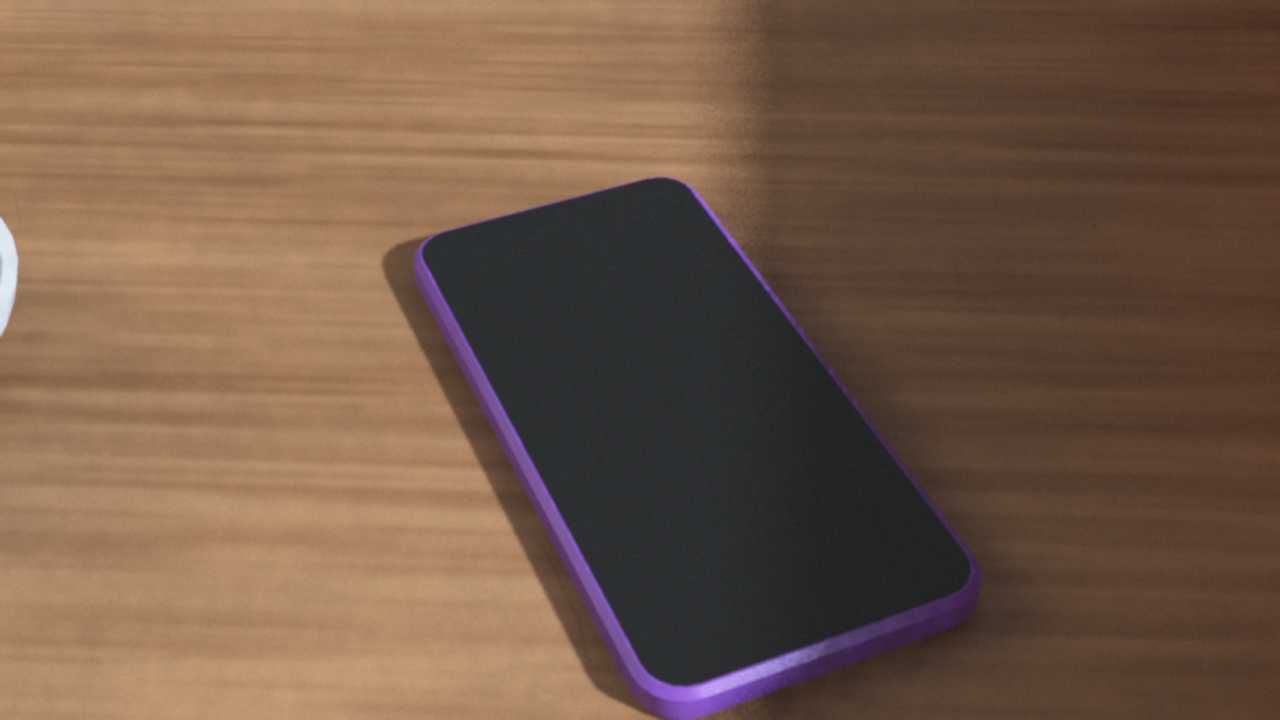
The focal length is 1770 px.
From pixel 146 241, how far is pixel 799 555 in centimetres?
17.8

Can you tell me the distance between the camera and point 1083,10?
0.479m

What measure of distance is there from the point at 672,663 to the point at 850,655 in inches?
1.26

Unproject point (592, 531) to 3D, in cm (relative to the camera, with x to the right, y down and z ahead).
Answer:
(-0.9, 3.2, 32.7)

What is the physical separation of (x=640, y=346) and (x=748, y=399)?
0.027 m

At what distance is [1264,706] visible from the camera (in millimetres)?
306

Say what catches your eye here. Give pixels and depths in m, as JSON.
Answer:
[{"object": "phone", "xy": [689, 448], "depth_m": 0.343}]

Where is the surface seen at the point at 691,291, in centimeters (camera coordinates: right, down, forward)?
(1.1, -1.5, 37.9)

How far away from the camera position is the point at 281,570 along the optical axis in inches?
13.07

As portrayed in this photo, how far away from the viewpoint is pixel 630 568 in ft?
1.052

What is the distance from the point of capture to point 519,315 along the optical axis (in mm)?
374

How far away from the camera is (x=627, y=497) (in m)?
0.334

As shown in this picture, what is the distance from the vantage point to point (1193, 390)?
1.202 feet

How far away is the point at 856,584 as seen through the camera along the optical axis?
31.7cm

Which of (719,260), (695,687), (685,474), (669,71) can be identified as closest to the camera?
(695,687)

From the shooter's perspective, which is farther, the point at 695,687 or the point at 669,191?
the point at 669,191

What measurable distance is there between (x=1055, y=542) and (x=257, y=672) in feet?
0.492

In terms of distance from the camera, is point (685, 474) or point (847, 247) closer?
point (685, 474)
